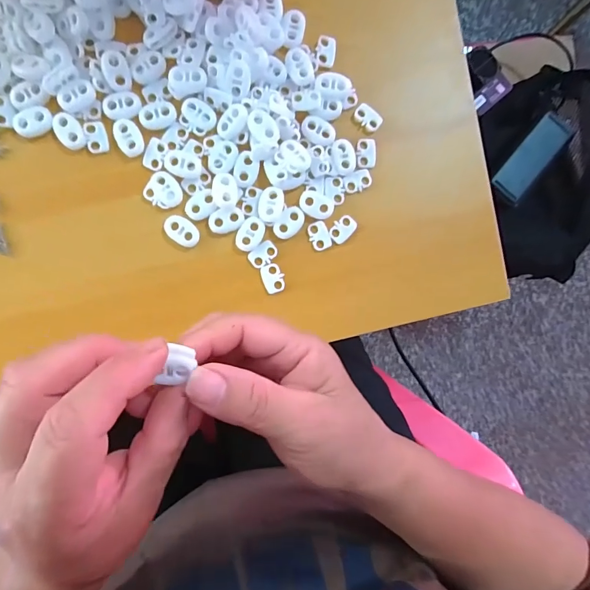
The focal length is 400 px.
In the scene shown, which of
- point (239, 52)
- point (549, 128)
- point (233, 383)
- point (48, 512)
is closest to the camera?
point (48, 512)

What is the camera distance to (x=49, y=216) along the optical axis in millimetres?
240

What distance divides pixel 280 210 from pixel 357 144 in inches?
2.67

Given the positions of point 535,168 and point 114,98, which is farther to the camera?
point 535,168

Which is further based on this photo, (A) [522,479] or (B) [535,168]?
(A) [522,479]

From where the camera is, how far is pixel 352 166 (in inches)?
10.07

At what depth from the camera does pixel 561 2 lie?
2.883 feet

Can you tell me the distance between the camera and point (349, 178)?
25.9cm

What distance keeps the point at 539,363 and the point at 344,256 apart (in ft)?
2.671

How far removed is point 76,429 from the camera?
12.6 cm

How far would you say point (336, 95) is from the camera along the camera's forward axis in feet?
0.828

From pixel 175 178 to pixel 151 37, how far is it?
8.3cm

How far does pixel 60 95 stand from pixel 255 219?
13.2 centimetres

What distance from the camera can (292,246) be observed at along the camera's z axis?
257mm

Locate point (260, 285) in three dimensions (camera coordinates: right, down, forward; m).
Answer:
(-0.022, -0.006, 0.255)

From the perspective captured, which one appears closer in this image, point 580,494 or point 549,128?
point 549,128

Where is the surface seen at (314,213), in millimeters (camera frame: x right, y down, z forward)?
(12, -52, 255)

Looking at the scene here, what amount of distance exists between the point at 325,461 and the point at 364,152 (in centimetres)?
19.0

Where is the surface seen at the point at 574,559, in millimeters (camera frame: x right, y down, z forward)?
(173, 164, 242)

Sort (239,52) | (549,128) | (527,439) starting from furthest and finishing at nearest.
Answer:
(527,439)
(549,128)
(239,52)

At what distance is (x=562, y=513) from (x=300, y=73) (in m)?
1.115

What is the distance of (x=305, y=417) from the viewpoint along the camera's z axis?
170mm

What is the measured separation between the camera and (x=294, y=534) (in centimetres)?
26.4
